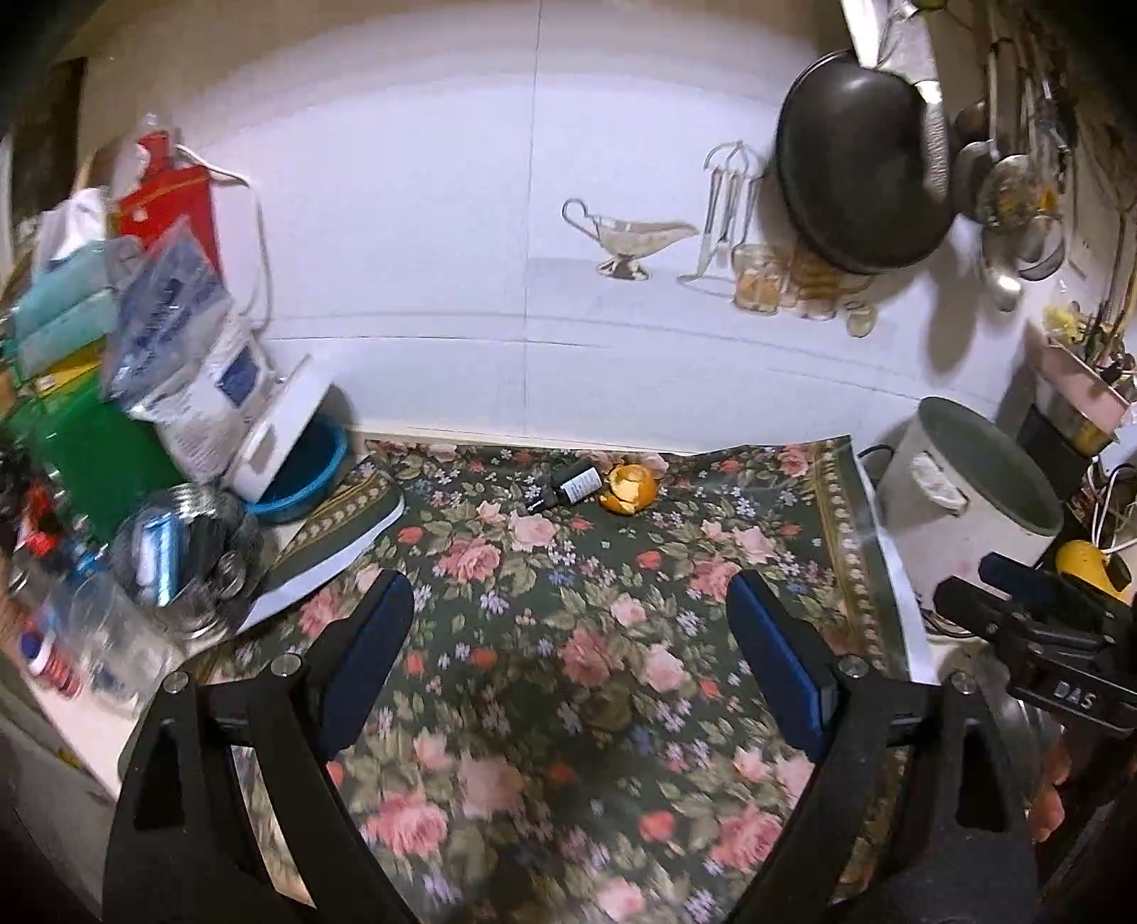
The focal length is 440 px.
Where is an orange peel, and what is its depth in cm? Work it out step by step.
Location: (627, 487)
Edges: (621, 514), (640, 464)
Size in the image = √((640 − 621)² + (514 − 464)²) = 53 px
Physical size ≈ 6.4 cm
Distance from the camera = focal length × physical size / size in the image = 440 × 6.4 / 53 = 53.1 cm
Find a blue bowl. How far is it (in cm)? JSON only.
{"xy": [299, 470], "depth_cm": 45.9}
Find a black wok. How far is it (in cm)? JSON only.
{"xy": [860, 171], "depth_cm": 25.1}
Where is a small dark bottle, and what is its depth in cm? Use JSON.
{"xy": [569, 487], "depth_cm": 49.3}
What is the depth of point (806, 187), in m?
0.29
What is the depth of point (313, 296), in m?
0.43
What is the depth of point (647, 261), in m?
0.40
